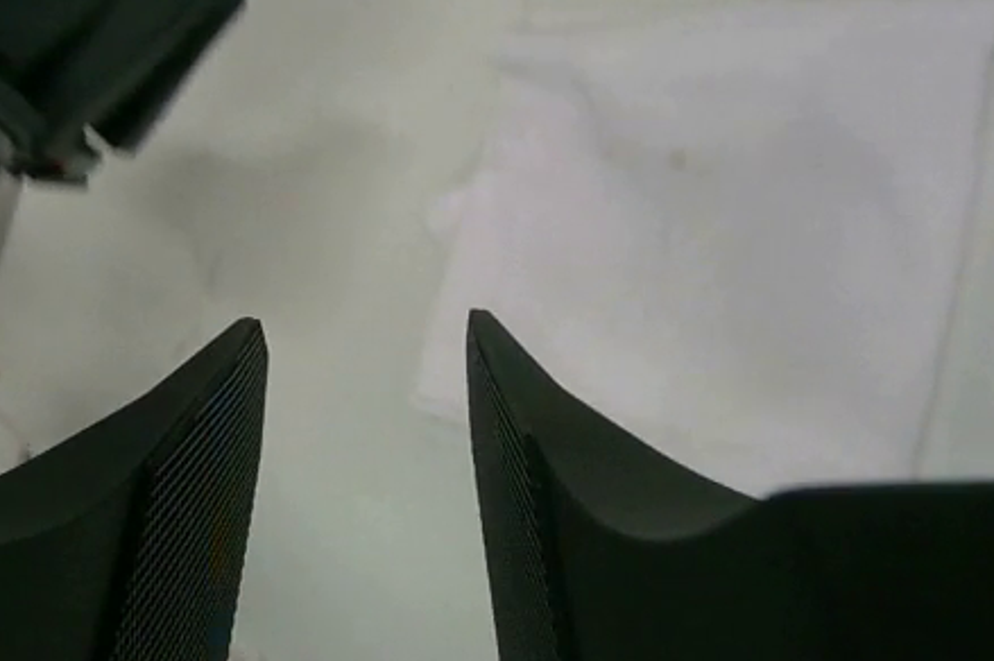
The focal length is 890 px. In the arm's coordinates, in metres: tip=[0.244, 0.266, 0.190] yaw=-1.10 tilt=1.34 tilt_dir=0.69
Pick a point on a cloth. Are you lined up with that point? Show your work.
Cloth: at (709, 216)
Going straight down, the gripper lands at: (773, 431)
Gap right in the picture ≈ -0.008 m
Gap up in the picture ≈ 0.070 m
Picture right, in the arm's axes = (cos(yaw), sin(yaw)) = (cos(-1.10), sin(-1.10)) = (0.454, -0.891)
Picture up, in the arm's axes = (-sin(yaw), cos(yaw)) = (0.891, 0.454)
Move = gap right * picture right + gap up * picture up = -0.008 * (0.454, -0.891) + 0.070 * (0.891, 0.454) = (0.059, 0.039) m
Goal = tip + move = (0.244, 0.266) + (0.059, 0.039) = (0.303, 0.305) m
Length of the move = sqrt(0.059^2 + 0.039^2) = 0.071 m
Lined up (within 0.02 m)? 0.071 >= 0.02, so no
